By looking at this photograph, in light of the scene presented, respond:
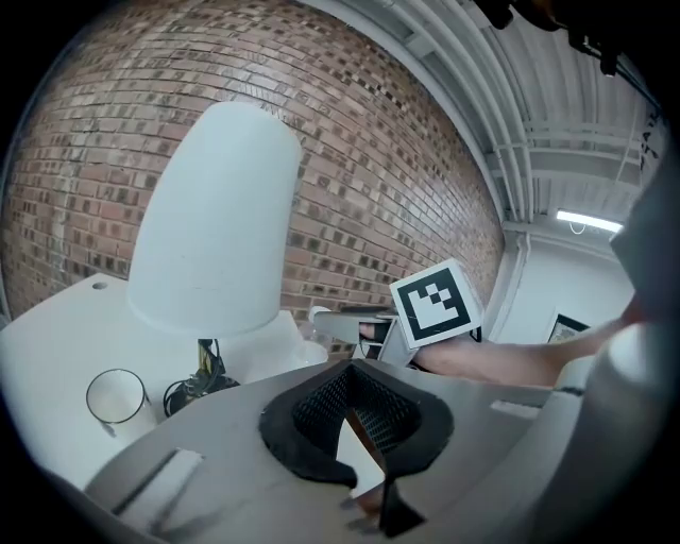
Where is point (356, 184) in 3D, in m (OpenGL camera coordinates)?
(0.053, 0.382, -0.633)

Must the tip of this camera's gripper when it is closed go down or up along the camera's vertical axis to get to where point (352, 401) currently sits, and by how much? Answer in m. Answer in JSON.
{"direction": "down", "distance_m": 0.037}

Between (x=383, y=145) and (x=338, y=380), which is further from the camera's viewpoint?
(x=383, y=145)

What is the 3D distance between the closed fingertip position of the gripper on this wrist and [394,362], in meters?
0.061

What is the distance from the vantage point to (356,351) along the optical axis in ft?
2.784

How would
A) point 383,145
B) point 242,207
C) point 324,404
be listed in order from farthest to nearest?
point 383,145 > point 242,207 > point 324,404

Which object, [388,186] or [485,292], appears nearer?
[388,186]

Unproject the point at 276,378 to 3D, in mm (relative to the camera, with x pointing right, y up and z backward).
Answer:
(-41, -64, -82)

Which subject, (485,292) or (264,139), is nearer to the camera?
(264,139)

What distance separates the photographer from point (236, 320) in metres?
0.105

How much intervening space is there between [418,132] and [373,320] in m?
1.120

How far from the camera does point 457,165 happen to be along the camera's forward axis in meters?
0.971

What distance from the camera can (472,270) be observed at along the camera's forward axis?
1532mm

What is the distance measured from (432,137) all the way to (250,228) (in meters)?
1.271

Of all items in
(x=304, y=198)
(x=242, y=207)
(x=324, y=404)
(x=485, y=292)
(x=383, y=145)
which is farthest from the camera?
(x=485, y=292)

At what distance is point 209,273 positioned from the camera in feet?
0.289

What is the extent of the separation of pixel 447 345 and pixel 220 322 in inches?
7.54

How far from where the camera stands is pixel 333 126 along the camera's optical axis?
0.512 metres

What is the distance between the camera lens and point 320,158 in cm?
53.3

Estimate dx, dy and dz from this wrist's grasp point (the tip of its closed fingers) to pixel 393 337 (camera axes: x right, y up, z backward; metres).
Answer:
(0.040, -0.009, -0.036)

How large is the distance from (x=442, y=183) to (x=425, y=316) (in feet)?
3.908

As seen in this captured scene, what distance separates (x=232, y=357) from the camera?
0.297 m

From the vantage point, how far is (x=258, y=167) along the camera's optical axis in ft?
0.317

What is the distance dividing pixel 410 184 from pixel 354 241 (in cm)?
48.0

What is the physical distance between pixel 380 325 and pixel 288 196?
160 mm

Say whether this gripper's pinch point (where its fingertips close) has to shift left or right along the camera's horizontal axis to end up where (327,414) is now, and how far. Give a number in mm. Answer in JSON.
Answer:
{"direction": "left", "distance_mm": 17}

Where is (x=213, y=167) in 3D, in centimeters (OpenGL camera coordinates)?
(-8.7, 7.0, -7.7)
